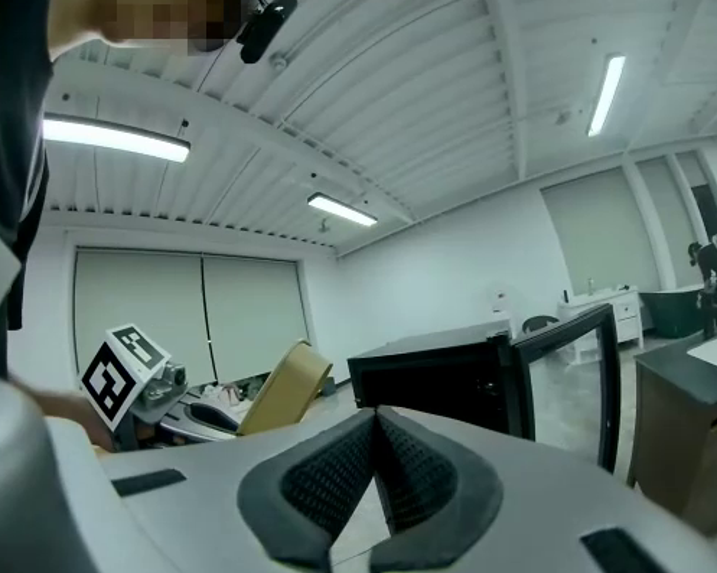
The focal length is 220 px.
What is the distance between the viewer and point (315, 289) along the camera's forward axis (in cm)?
421.9

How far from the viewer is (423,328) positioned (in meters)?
3.594

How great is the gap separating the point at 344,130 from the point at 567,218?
10.848 ft

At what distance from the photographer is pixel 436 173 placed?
277.4 centimetres

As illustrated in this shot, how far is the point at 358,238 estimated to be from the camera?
4433 millimetres

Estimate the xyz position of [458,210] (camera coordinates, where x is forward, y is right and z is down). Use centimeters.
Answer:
(334.1, 164.1, -130.4)

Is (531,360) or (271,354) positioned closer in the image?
(531,360)

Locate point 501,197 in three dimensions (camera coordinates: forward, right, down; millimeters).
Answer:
(2927, 2229, -1462)

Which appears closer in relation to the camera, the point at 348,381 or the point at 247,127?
the point at 247,127

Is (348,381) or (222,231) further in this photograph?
(348,381)

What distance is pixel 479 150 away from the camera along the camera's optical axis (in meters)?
2.314

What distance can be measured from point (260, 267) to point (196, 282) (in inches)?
43.56

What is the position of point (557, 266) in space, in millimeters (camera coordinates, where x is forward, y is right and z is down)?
(2410, 2837, -335)

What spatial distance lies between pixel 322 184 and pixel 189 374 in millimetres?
3052

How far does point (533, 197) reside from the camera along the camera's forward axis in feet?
8.660

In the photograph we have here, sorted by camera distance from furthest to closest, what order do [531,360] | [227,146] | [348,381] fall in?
1. [348,381]
2. [227,146]
3. [531,360]

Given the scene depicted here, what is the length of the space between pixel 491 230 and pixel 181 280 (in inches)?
182.70

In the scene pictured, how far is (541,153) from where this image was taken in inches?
88.46

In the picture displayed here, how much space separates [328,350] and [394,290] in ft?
5.558

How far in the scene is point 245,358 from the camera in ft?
10.365

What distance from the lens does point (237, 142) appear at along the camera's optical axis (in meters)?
1.688

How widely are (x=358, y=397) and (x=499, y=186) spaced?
367.6 centimetres

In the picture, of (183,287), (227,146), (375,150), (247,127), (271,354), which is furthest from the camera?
(271,354)
